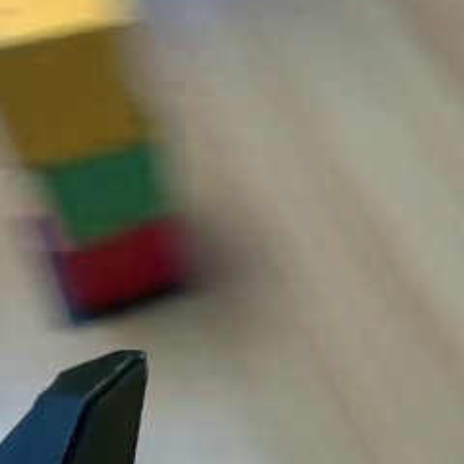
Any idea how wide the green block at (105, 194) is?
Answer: 3.1 centimetres
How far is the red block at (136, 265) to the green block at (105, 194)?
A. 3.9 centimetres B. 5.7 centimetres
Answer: A
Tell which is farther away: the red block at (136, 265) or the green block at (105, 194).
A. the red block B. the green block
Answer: A
